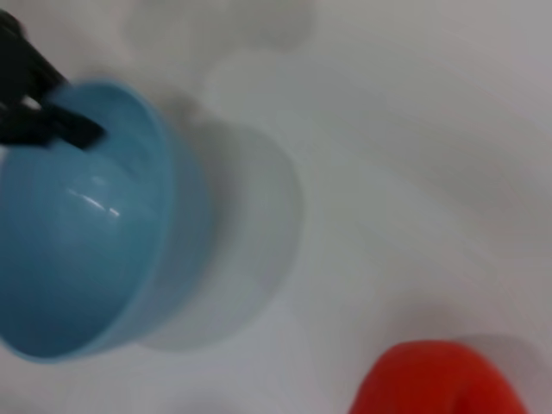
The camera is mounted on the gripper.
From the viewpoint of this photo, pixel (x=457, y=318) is 25.4 cm away.
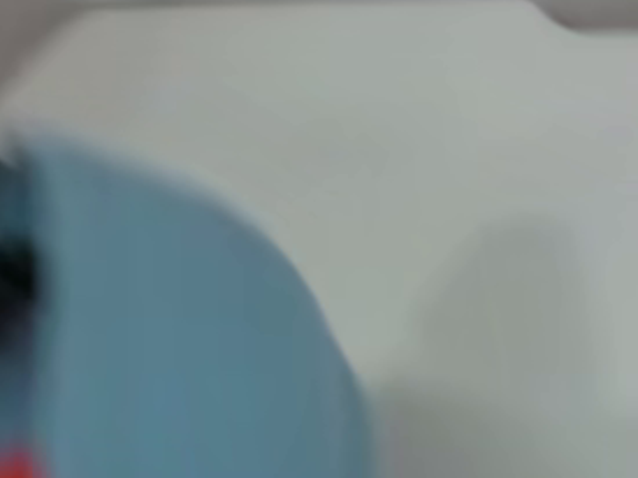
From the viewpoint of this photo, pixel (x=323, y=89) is 67.3 cm away.
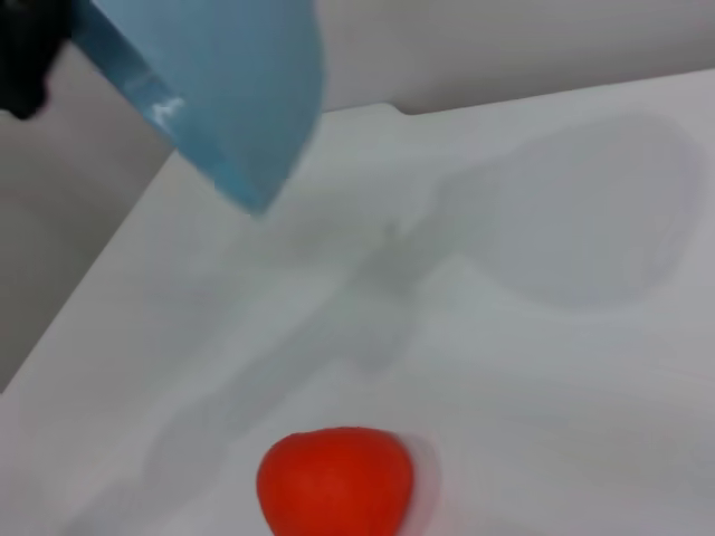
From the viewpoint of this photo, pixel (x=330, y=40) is 59.9 cm away.
